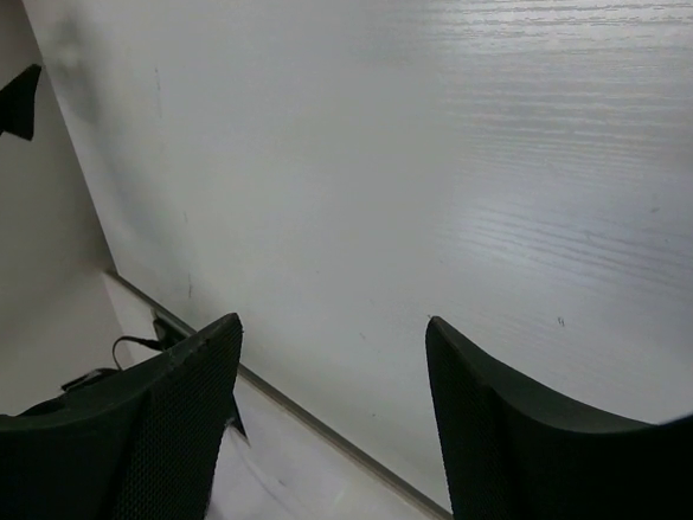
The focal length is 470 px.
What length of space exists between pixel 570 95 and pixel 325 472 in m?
0.40

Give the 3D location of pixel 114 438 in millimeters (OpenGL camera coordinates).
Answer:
(-35, -27, -70)

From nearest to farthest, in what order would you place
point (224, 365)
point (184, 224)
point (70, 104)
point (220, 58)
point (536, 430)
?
point (536, 430), point (224, 365), point (220, 58), point (184, 224), point (70, 104)

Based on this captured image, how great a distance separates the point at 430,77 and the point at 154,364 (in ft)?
0.58

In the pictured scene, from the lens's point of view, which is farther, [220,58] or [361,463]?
[361,463]

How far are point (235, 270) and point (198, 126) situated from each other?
0.13 metres

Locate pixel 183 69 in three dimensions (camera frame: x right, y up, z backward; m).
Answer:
(-0.130, 0.152, -0.370)

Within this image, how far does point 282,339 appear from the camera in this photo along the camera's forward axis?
42.5 cm

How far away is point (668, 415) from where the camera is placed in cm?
19.5

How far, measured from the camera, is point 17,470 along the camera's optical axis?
51 mm

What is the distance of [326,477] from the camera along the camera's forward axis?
0.46 metres

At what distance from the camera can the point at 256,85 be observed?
31.1 cm

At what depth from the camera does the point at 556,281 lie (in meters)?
0.21

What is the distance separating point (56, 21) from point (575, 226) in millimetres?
592

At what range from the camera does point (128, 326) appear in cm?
79.8

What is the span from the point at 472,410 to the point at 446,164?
15.9 cm

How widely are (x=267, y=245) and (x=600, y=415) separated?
32.7cm

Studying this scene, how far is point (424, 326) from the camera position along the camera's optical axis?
0.28 metres

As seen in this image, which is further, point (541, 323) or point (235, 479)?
point (235, 479)

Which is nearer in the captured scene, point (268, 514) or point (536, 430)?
point (536, 430)

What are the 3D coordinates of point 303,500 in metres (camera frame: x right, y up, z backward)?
(-0.049, -0.276, -0.528)

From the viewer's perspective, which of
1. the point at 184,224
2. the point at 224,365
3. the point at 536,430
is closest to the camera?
the point at 536,430

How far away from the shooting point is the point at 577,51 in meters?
0.17
